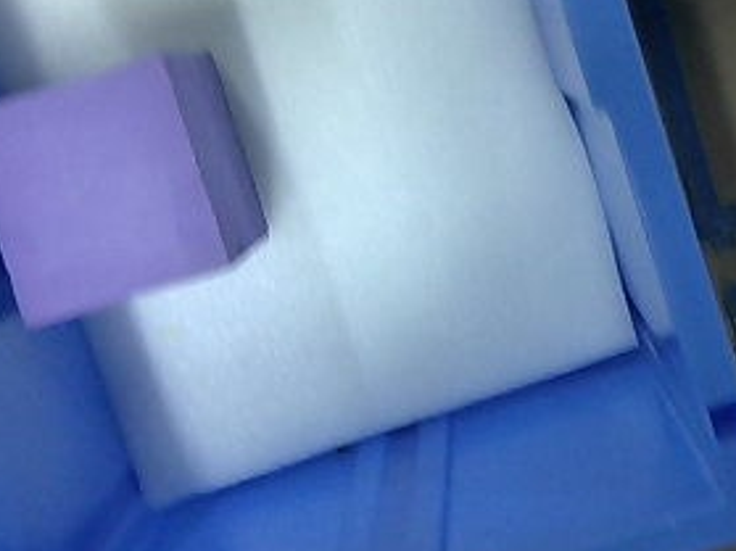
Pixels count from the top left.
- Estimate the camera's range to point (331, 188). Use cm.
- Depth: 39.9 centimeters.
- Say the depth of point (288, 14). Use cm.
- It's 39.0 centimeters away.
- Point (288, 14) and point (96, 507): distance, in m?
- Estimated: 0.163 meters.
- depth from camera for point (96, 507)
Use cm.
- Around 38.6 centimeters.
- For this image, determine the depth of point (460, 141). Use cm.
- Close to 39.2 centimeters.
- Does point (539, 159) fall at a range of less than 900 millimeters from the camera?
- Yes.
